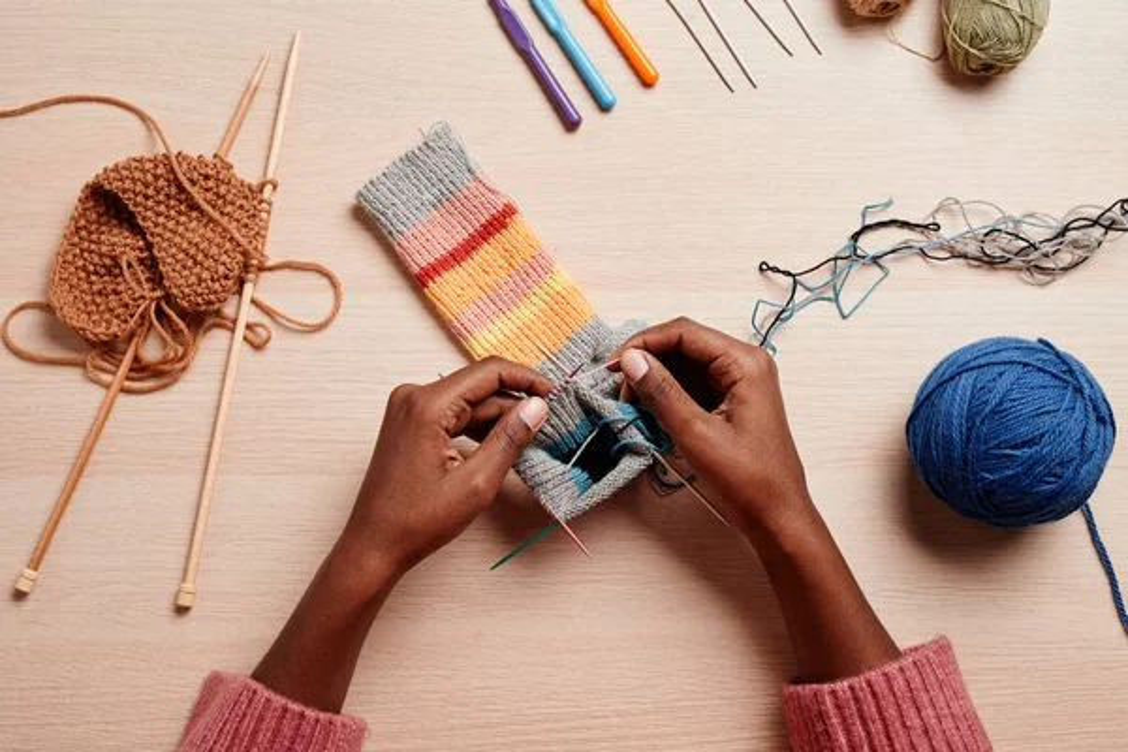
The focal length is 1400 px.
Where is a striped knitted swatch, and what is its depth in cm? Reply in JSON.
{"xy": [512, 316], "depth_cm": 85.8}
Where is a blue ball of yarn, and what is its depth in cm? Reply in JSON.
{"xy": [1012, 433], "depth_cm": 78.0}
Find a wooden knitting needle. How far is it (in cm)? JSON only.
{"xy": [234, 360], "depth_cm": 84.6}
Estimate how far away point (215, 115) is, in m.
0.87
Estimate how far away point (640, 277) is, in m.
0.87
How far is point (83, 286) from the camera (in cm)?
84.6
